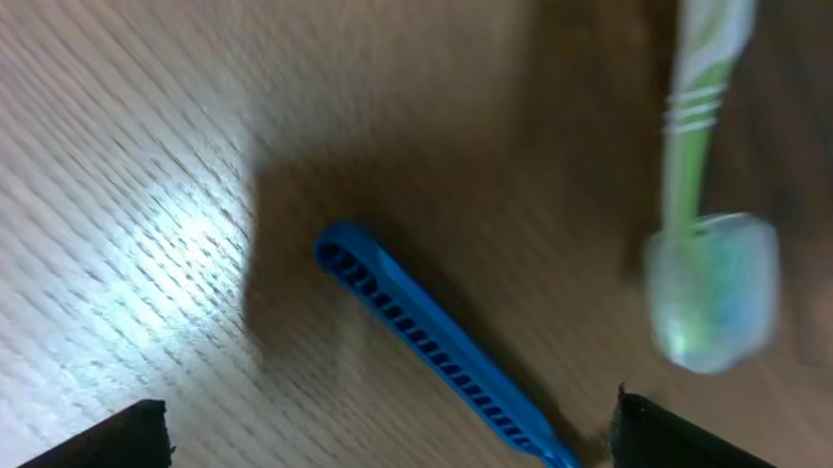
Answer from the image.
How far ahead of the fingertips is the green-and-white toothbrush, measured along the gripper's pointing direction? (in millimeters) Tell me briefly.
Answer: About 29mm, forward only.
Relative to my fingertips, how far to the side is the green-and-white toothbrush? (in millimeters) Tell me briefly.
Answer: That's 81mm to the right.
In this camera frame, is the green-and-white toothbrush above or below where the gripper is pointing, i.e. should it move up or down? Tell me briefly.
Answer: Up, as the camera sees it.
